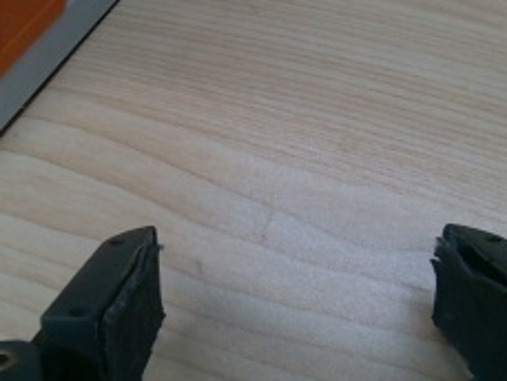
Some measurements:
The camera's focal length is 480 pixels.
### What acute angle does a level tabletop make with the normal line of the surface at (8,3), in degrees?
0

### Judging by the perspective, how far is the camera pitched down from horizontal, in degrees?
56

